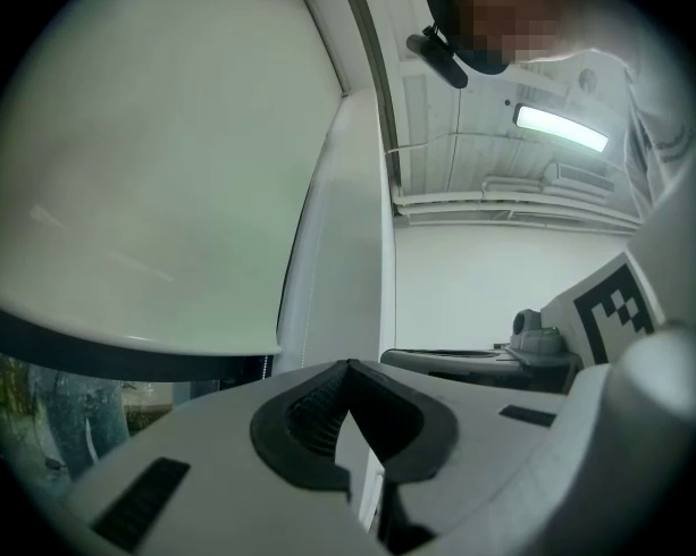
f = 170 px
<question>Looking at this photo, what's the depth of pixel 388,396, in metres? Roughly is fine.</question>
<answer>0.07</answer>
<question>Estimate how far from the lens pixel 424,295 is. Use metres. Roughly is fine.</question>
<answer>1.70</answer>
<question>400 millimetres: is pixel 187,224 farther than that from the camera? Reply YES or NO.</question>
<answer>NO</answer>
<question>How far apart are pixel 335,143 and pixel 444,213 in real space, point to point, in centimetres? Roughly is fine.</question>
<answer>170</answer>
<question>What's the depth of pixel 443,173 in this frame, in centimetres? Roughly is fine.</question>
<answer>154</answer>
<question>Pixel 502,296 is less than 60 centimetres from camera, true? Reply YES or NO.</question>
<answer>NO</answer>
